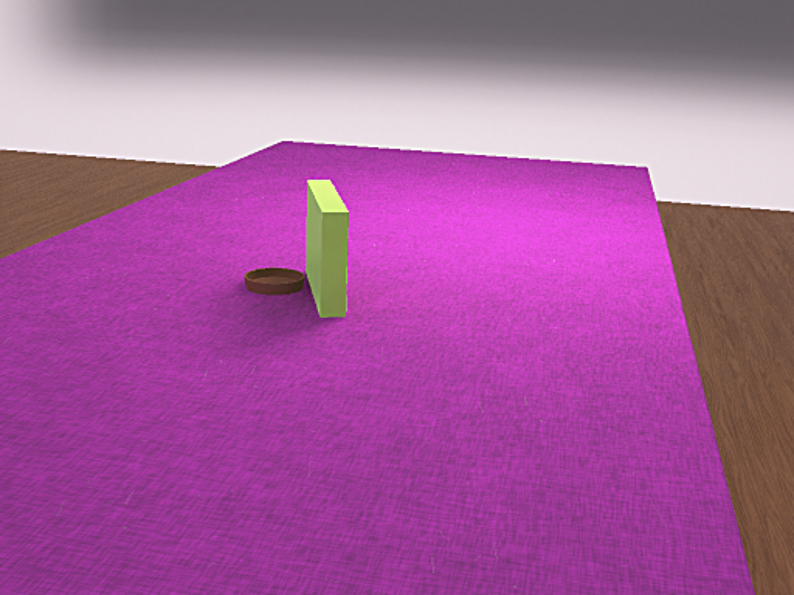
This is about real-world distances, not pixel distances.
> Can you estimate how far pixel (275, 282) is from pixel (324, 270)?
12.4 cm.
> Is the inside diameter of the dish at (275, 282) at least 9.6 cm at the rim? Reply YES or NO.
NO.
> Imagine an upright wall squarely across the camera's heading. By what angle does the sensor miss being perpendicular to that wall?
73 deg.
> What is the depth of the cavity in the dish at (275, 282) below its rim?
1.0 cm.
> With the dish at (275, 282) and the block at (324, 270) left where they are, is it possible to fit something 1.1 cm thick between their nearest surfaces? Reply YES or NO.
NO.
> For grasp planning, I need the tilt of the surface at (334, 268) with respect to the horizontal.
90 deg.
